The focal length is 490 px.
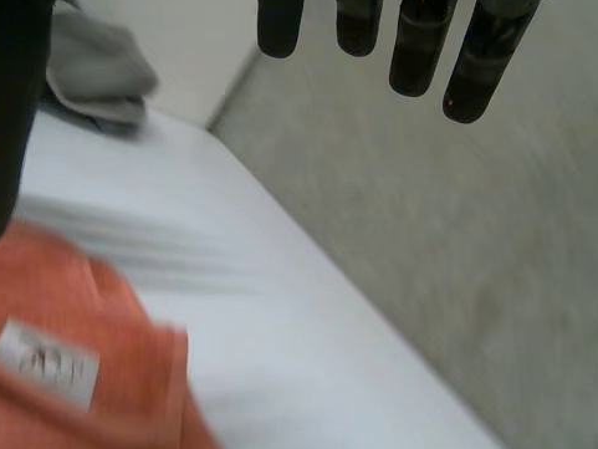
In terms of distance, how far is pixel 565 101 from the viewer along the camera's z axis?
1.956 feet

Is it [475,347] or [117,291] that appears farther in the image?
[475,347]

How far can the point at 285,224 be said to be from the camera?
761mm

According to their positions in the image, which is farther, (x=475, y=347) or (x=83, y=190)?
(x=475, y=347)

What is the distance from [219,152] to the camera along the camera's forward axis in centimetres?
86.0

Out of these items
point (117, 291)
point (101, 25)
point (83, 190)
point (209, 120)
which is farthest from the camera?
point (209, 120)

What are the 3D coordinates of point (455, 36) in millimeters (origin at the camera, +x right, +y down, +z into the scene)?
(212, -256, 686)

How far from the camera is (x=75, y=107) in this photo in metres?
0.534

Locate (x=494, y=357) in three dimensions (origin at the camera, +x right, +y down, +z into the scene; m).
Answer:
(0.231, 0.159, 0.599)

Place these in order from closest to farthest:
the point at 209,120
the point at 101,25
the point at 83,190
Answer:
the point at 83,190 < the point at 101,25 < the point at 209,120

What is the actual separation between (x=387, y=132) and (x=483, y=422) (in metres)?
0.404

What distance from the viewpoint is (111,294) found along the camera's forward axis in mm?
336

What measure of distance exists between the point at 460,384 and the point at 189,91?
25.69 inches

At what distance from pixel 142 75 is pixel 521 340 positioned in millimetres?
541

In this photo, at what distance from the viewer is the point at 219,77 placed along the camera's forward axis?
2.945ft

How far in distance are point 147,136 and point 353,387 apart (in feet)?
1.453

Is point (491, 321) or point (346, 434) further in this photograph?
point (491, 321)

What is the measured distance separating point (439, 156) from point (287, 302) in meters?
0.307

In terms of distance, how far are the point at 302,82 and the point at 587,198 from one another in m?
0.468

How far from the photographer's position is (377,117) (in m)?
0.745

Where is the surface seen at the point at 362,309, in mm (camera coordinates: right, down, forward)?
(84, 114, 667)

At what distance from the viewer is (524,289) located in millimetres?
592

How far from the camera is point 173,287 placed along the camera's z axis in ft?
1.348
